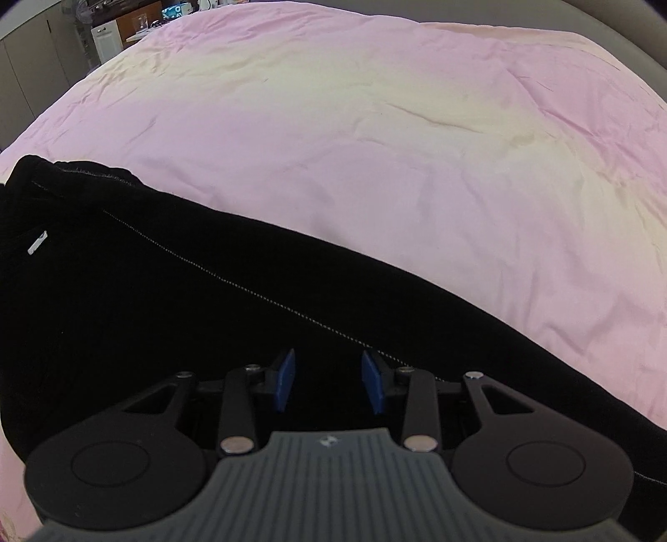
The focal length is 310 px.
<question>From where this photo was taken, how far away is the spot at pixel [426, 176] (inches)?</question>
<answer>Around 11.0 in.</answer>
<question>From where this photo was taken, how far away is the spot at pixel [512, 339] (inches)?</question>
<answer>Around 6.1 in.</answer>
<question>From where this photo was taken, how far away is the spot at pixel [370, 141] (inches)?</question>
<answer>Around 12.1 in.</answer>
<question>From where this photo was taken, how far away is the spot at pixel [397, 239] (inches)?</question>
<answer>Around 9.5 in.</answer>
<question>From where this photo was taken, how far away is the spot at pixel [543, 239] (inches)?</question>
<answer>Around 9.5 in.</answer>
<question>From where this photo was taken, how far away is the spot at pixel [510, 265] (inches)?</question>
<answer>Around 9.0 in.</answer>
